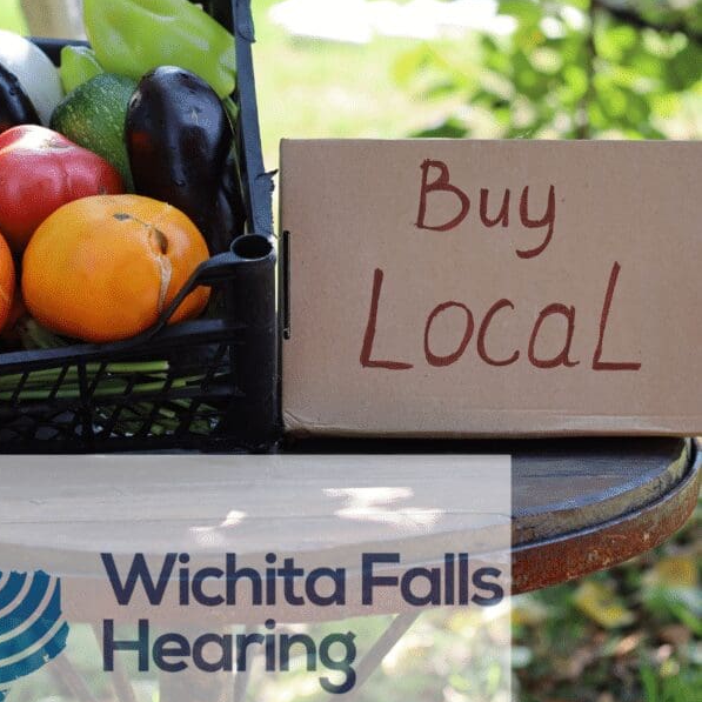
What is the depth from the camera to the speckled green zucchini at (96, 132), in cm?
104.2
